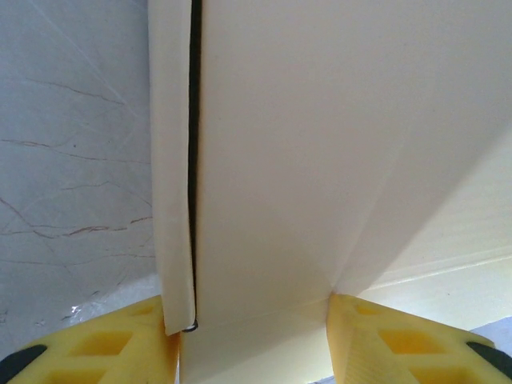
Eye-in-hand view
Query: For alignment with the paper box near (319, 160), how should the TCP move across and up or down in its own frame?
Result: Right 1.8cm, up 4.2cm.
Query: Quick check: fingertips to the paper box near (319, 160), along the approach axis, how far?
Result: 1.6cm.
